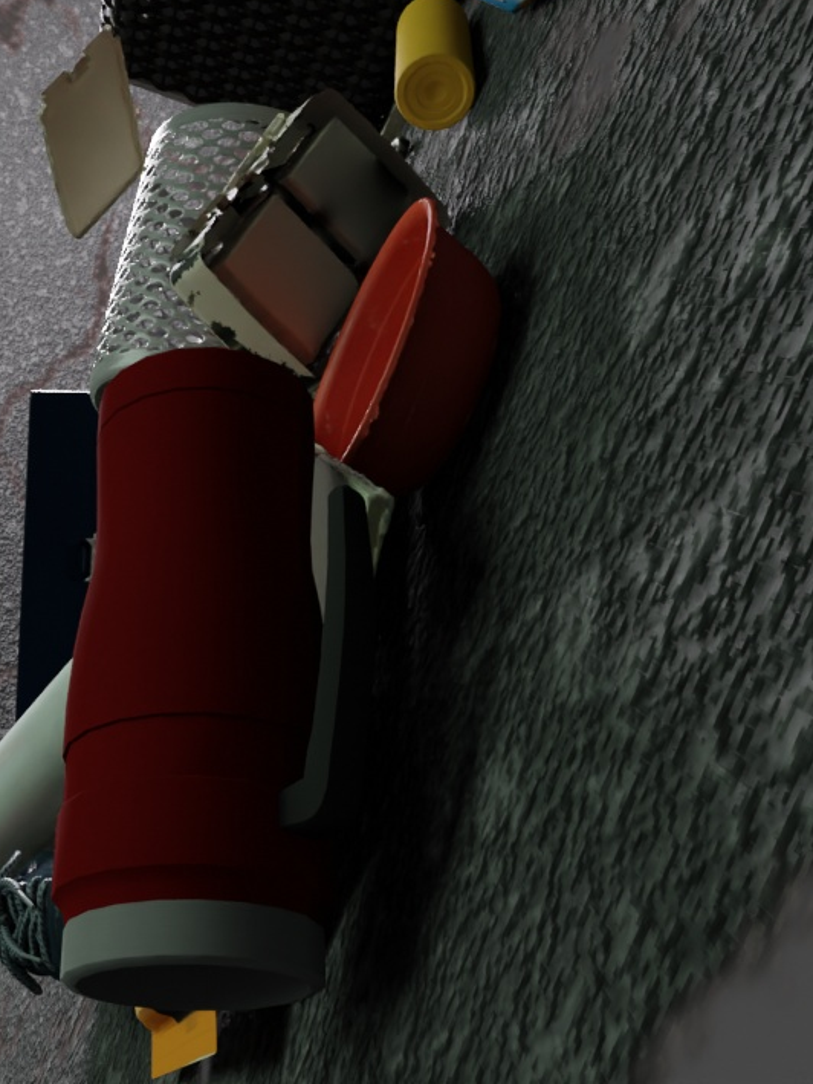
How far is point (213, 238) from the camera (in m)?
0.628
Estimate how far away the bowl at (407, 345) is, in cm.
55.8
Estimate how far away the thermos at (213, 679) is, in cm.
44.0
